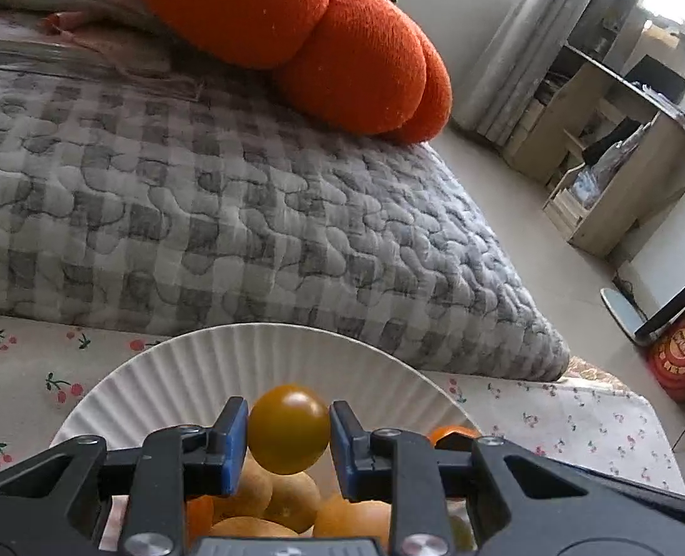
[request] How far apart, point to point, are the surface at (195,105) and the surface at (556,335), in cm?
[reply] About 34.0 cm
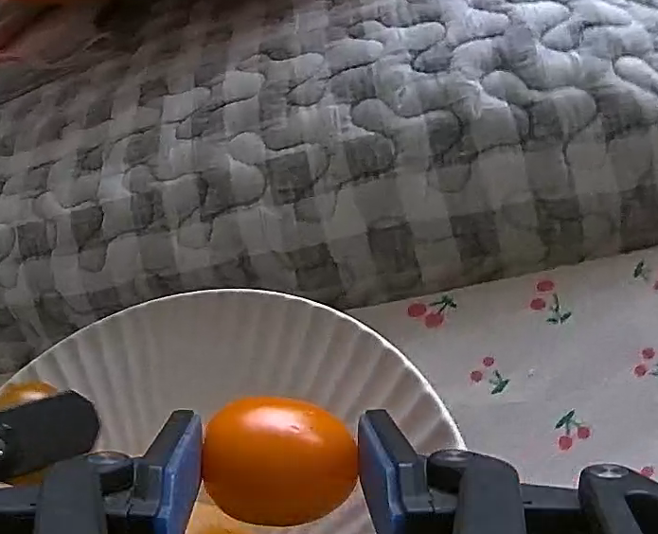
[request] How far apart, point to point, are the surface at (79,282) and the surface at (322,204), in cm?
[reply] About 11.1 cm
